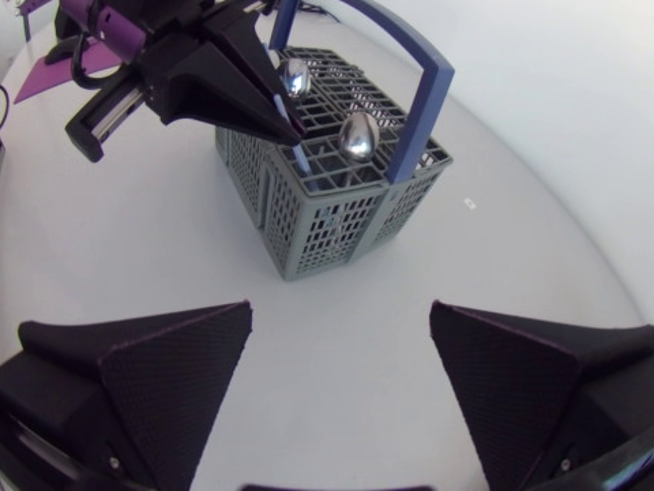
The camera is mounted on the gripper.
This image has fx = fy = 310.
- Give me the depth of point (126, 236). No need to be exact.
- It's 0.26 m away.
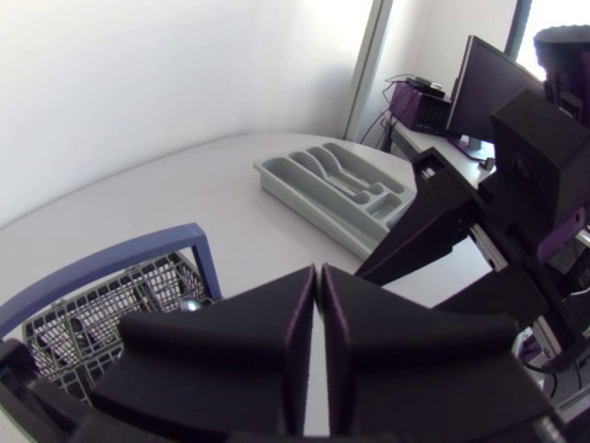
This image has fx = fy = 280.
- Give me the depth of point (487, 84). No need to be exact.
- It's 0.90 m away.
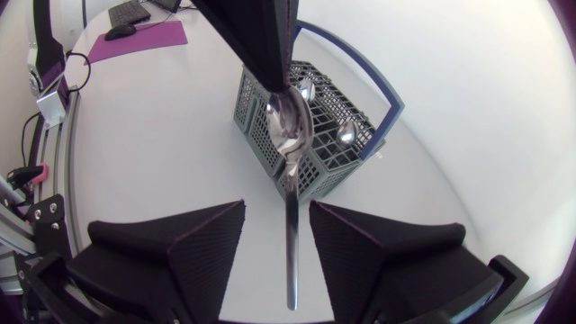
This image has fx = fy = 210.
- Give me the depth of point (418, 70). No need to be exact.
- It's 0.53 m away.
